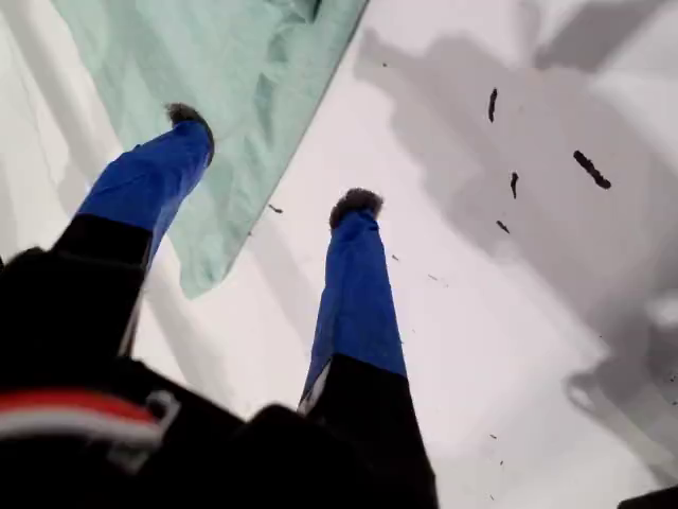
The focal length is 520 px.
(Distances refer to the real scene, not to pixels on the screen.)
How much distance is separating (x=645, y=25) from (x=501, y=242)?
0.286 ft

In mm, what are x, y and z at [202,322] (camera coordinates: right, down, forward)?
(-103, 52, 401)

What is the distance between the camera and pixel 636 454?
0.20 m

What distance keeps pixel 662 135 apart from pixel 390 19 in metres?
0.11

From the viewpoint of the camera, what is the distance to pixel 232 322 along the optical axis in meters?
0.37

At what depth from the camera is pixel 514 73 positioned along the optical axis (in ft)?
0.61

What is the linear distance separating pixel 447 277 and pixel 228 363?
8.59 inches

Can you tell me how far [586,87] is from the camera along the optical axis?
172 millimetres

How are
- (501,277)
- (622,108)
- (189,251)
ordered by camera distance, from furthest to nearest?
(189,251) > (501,277) > (622,108)

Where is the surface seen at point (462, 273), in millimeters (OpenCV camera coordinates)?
(55, 8, 228)

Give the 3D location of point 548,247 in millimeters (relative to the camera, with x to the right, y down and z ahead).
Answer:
(80, -3, 198)

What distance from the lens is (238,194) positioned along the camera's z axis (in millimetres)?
309

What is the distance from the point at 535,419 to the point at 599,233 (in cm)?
8.9

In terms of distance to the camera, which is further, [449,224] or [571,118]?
[449,224]

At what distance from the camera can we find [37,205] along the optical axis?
1.954 ft

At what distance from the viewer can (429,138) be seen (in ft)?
0.72

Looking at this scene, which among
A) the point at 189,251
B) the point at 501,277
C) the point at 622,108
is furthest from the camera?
the point at 189,251

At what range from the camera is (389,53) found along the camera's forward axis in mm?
219

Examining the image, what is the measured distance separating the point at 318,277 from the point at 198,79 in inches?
5.54

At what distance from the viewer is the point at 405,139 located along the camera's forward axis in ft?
0.74

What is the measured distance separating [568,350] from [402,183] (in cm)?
9.8

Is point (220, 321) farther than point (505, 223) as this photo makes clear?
Yes

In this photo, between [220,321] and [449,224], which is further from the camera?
[220,321]
